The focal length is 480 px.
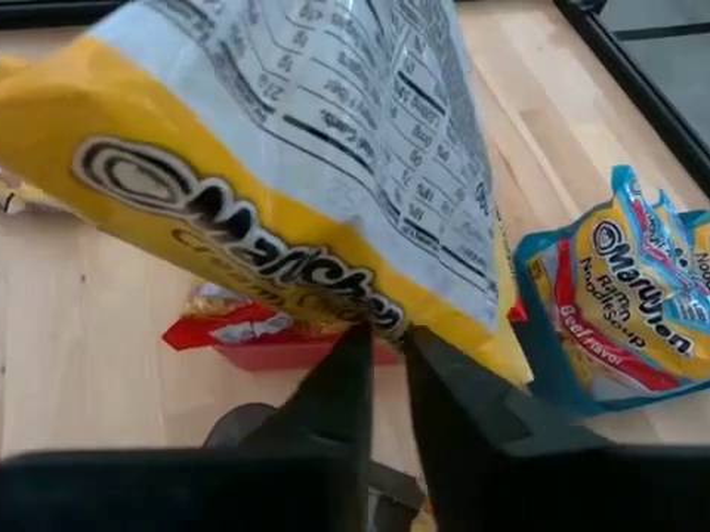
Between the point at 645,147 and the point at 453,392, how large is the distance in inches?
20.93

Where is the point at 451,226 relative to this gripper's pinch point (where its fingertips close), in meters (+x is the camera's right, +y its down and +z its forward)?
(0.015, -0.029, 0.014)

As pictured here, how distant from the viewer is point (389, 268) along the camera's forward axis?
3.99 inches

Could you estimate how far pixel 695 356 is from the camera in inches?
9.71

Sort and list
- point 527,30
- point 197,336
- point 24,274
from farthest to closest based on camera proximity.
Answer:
point 527,30, point 24,274, point 197,336

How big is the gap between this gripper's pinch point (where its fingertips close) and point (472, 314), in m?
0.03

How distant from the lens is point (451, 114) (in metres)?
0.13

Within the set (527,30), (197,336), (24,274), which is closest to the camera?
(197,336)

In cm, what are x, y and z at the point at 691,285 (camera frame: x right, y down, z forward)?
(18.6, 1.1, 26.3)

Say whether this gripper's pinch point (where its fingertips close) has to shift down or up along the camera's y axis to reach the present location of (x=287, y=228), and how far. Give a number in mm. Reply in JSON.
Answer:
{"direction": "up", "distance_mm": 25}

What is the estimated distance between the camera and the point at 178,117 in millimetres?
69

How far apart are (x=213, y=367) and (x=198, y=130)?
0.28 m

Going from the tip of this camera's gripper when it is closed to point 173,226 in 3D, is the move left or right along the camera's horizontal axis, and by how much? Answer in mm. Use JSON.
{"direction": "left", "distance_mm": 41}

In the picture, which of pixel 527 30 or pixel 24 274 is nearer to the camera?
pixel 24 274

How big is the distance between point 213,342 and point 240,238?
0.20 m

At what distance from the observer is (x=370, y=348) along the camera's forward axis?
9.3 centimetres

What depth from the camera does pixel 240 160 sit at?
0.08 m

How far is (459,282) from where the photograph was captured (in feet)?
0.40

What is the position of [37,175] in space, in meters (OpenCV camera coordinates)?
(-0.048, -0.014, 0.071)

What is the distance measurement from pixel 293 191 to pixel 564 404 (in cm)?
28.5

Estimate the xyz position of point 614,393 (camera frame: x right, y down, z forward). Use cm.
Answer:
(15.4, 7.6, 28.1)

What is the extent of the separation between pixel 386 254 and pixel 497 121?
0.44m

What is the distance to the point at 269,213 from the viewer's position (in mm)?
82

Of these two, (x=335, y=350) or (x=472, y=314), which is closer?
(x=335, y=350)

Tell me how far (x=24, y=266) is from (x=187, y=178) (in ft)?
1.14

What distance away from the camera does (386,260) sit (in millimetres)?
100

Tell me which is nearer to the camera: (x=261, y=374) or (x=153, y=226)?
(x=153, y=226)
